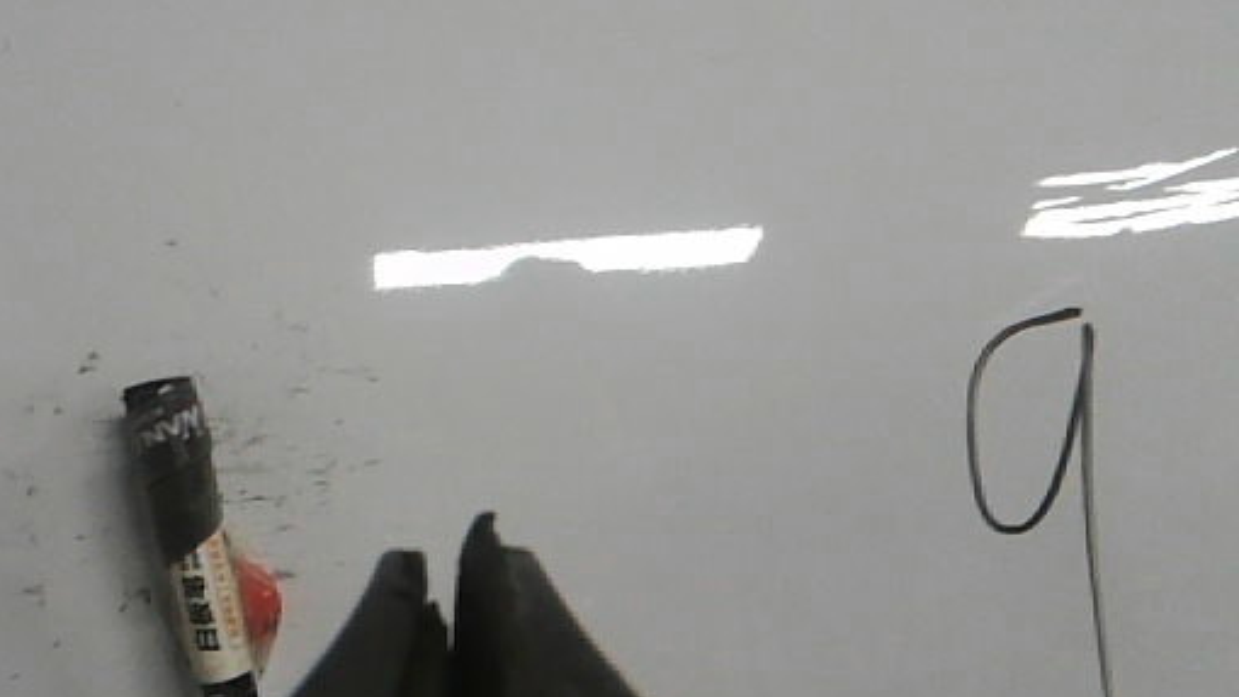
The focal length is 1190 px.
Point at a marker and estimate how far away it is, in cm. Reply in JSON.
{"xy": [166, 428], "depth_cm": 31.2}
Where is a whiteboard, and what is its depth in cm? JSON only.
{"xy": [64, 120], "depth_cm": 33.4}
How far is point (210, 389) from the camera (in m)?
0.34
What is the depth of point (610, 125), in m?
0.35
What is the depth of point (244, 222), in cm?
34.2
